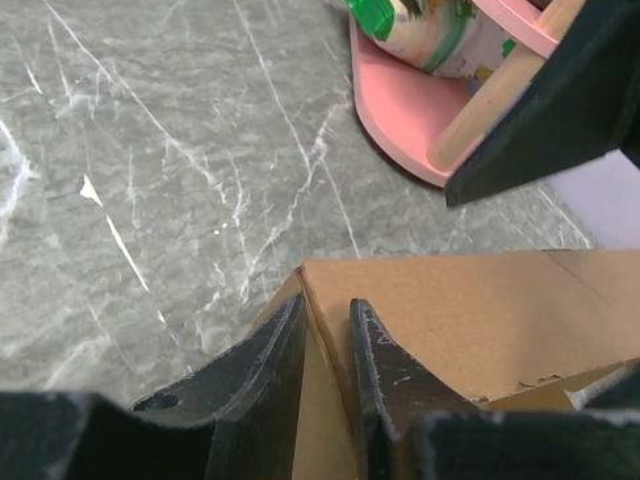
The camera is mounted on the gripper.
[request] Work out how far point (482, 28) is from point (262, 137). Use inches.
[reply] That's roughly 13.2 in.
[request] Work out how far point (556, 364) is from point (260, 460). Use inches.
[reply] That's roughly 5.6 in.
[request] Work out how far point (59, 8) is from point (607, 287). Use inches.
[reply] That's roughly 18.9 in.
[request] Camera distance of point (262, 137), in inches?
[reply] It's about 18.9 in away.
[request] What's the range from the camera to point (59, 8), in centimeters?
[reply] Roughly 45.7 cm.
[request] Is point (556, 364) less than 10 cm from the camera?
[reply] no
